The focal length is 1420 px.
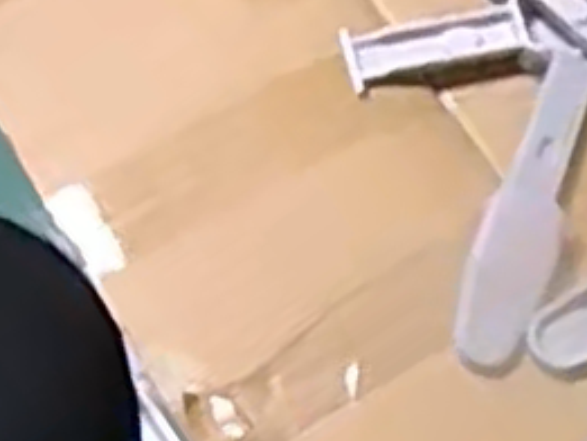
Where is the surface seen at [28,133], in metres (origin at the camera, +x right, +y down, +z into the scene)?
(-0.081, -0.026, 0.428)

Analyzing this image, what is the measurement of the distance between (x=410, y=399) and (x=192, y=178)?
9.0 centimetres

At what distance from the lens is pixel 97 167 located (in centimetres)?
42.0

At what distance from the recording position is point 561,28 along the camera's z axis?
0.437 m

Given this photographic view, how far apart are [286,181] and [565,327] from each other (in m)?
0.090

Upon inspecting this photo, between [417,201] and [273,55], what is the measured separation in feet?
0.215

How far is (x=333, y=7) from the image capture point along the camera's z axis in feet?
1.453

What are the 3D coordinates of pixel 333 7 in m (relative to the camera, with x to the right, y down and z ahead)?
(0.012, -0.066, 0.443)

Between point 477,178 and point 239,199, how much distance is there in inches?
2.76

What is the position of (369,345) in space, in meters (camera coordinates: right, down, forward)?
(0.021, 0.035, 0.397)

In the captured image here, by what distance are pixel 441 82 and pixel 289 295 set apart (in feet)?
0.273

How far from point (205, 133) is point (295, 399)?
0.086m

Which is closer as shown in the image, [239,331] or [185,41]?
[239,331]

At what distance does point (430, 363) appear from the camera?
39.4 centimetres

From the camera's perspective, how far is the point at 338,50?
43.4cm

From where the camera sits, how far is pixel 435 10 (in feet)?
1.450

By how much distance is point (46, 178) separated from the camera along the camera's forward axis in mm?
423

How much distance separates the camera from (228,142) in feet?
1.377

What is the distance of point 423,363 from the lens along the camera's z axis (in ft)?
1.293
